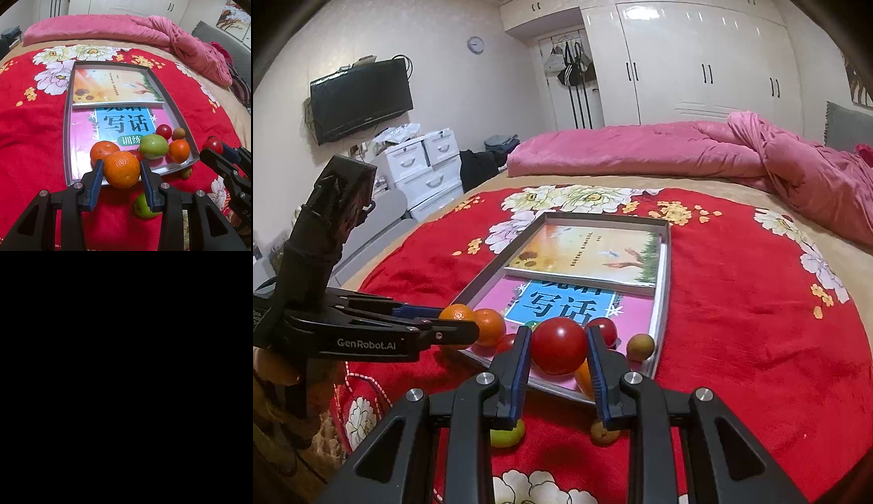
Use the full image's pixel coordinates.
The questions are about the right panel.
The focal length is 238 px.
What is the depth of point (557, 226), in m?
0.418
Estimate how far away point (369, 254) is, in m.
0.942
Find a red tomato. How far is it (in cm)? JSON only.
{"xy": [558, 349], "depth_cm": 10.3}
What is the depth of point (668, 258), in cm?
27.6
